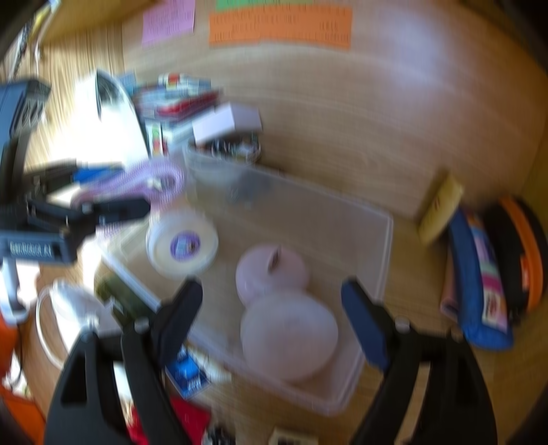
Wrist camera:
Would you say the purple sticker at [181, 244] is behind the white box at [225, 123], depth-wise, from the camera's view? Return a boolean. false
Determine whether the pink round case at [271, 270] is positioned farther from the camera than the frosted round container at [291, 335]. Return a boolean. true
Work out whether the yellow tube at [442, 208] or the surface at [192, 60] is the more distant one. I'd go with the surface at [192, 60].
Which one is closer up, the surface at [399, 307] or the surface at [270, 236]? The surface at [399, 307] is nearer.
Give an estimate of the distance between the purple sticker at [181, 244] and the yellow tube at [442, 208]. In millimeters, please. Roughly 292 millimeters in a straight line.
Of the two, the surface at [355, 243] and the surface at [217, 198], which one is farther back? The surface at [217, 198] is deeper.
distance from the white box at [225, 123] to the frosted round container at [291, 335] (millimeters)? About 235 millimeters, straight-line.
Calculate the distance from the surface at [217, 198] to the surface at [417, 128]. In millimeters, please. 279 millimeters or so.
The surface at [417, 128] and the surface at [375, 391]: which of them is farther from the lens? I think the surface at [417, 128].
